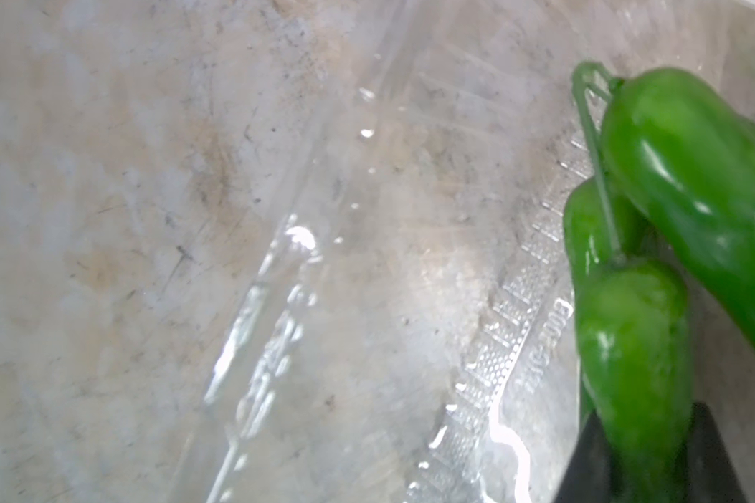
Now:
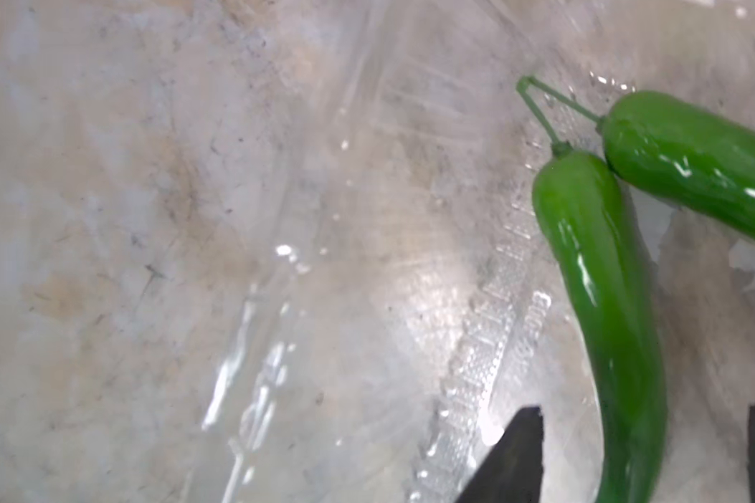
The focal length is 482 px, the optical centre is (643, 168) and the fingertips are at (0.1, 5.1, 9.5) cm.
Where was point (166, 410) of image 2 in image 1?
[186, 391]
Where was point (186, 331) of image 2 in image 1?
[210, 316]
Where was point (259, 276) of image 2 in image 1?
[267, 261]
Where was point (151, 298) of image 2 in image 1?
[179, 279]
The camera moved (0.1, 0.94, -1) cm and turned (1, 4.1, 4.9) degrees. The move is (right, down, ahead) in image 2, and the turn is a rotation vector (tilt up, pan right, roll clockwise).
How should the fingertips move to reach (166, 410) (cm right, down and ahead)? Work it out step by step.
Match in image 1: (186, 391)
Lens distortion: small
With the camera's turn undone = (186, 391) rotated by (-1, -4.1, -4.9) degrees = (134, 462)
Shift in y = 462 - 410 = 52 px
Pixels from centre = 462 - 168 = 294 px
Depth = (focal length × move down - pixels from centre × move ahead) / shift = (482 × 0.94 - 294 × (-1)) / 52 = (453.08 - (-294)) / 52 = 747.08 / 52 = 14.4 cm
Right of the camera ≈ -14.2 cm
Down from the camera ≈ 6.8 cm
Offset = (right, down, depth) - fingertips = (-14.2, 6.8, 14.4) - (0.1, 5.1, 9.5) = (-14.3, 1.7, 4.9) cm
Would the fingertips close on that exact spot? no
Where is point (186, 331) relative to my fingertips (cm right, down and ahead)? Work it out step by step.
Match in image 1: (210, 316)
Lens distortion: small
With the camera's turn undone = (210, 316) rotated by (-1, -4.1, -4.9) degrees = (156, 377)
Shift in y = 377 - 331 = 46 px
Pixels from centre = 377 - 168 = 209 px
Depth = (focal length × move down - pixels from centre × move ahead) / shift = (482 × 0.94 - 209 × (-1)) / 46 = (453.08 - (-209)) / 46 = 662.08 / 46 = 14.4 cm
Right of the camera ≈ -13.6 cm
Down from the camera ≈ 4.6 cm
Offset = (right, down, depth) - fingertips = (-13.6, 4.6, 14.4) - (0.1, 5.1, 9.5) = (-13.7, -0.5, 4.9) cm
Would the fingertips close on that exact spot? no
